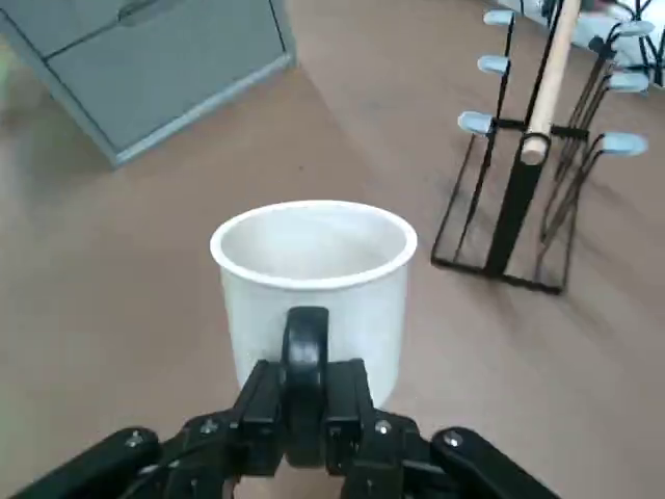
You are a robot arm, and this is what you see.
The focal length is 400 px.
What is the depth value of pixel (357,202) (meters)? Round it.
0.49 m
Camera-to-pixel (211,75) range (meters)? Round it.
0.62 m
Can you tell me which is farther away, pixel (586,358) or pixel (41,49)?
pixel (41,49)
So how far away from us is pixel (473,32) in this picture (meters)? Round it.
0.64 m
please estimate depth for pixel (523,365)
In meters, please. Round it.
0.36 m
